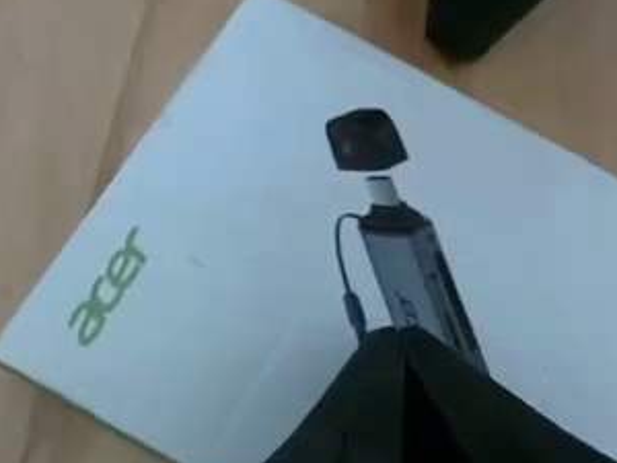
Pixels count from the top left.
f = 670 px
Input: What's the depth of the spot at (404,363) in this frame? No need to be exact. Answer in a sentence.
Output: It's roughly 9 cm from the lens.
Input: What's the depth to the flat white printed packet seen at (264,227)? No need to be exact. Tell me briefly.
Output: Approximately 12 cm.
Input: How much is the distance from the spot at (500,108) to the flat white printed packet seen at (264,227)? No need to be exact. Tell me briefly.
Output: About 6 cm apart.
